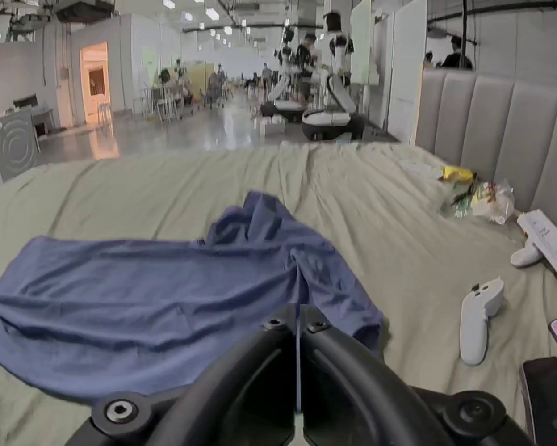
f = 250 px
The spot at (286, 86) is it farther from camera than the spot at (382, 35)? True or false?
true
The spot at (343, 254) is it farther from camera than the spot at (402, 114)? True or false?
false
The spot at (240, 53) is it farther from camera than the spot at (418, 338)? True or false?
true
If I'm looking through this camera, how far away is the spot at (110, 32)? Tell me briefly.
Around 448 cm.
